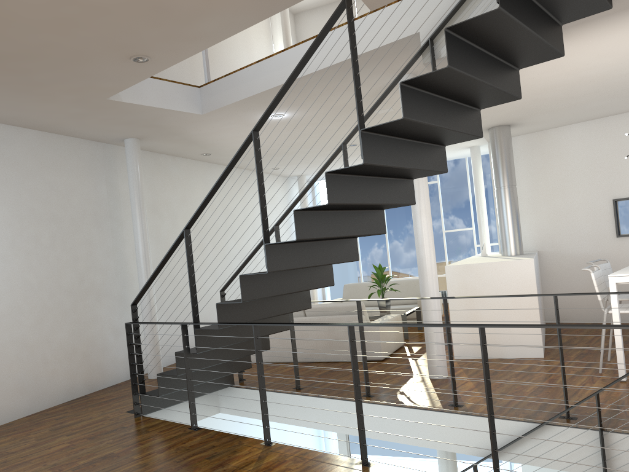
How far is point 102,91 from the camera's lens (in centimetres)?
394

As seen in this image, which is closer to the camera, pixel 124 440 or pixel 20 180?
pixel 124 440

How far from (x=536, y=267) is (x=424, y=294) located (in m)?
1.49

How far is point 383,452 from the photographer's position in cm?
487

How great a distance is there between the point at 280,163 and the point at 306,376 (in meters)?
3.79

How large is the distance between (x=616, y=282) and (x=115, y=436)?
352 centimetres

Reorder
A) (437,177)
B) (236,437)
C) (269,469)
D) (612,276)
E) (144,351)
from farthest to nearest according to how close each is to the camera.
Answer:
1. (437,177)
2. (144,351)
3. (612,276)
4. (236,437)
5. (269,469)

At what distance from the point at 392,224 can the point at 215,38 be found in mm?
6776

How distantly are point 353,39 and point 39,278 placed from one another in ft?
11.4

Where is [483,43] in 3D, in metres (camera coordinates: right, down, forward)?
(0.80, -0.98, 2.59)

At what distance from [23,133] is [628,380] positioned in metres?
5.09

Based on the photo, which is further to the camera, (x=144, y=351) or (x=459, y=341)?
(x=144, y=351)

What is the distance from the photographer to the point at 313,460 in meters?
2.87

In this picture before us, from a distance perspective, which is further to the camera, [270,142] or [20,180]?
[270,142]

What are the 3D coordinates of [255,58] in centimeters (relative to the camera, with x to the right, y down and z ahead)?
(-48, -158, 448)

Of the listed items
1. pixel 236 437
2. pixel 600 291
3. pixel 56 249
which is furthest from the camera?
pixel 56 249

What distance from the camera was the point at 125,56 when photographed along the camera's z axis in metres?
3.35

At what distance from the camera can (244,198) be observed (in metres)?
7.91

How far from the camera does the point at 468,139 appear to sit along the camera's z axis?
325 centimetres

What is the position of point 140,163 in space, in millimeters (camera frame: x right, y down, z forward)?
(-1749, -874, 5470)

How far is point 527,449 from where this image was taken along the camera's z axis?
125 inches

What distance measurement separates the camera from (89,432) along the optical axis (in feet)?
12.4

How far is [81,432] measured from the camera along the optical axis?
3.81 metres
